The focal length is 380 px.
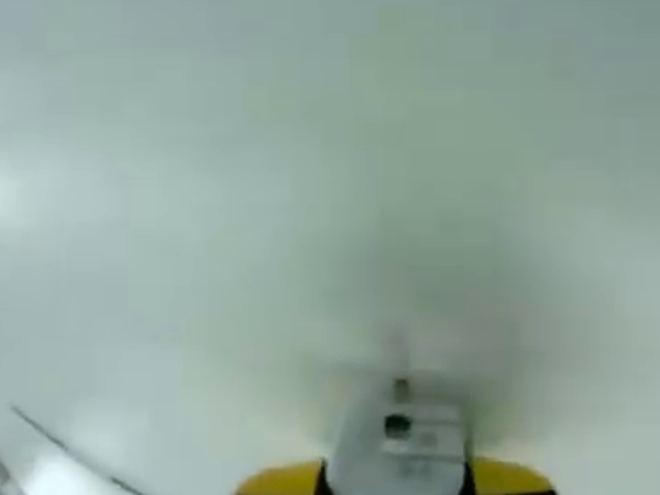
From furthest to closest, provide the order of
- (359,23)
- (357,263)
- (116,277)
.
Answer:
(116,277) > (357,263) > (359,23)

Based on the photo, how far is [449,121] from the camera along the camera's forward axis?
7.9 centimetres

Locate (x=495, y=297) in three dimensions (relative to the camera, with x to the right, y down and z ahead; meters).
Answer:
(0.043, 0.012, 0.090)

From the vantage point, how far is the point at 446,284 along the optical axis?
93 millimetres

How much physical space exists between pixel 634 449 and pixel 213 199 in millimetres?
174

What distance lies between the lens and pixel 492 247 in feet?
0.283

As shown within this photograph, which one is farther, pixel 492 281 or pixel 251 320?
pixel 251 320

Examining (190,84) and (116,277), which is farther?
(116,277)

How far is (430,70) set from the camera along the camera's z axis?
0.251ft

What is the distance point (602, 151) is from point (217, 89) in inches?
3.87

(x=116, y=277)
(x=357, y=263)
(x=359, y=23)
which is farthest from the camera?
(x=116, y=277)

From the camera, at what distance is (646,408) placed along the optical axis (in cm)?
8.6

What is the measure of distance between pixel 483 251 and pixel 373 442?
0.191 feet

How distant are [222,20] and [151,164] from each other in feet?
0.154

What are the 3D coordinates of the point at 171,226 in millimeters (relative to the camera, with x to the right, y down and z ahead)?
(-50, -8, 110)

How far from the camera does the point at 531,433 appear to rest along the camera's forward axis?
102mm

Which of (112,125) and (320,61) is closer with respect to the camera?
(320,61)

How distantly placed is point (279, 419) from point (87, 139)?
0.124 m

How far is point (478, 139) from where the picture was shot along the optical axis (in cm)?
7.9

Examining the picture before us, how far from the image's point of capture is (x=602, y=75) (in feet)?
0.210

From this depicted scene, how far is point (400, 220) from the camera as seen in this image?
9.1 centimetres

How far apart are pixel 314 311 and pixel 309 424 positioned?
49mm

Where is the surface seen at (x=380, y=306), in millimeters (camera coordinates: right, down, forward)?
(14, 16, 100)
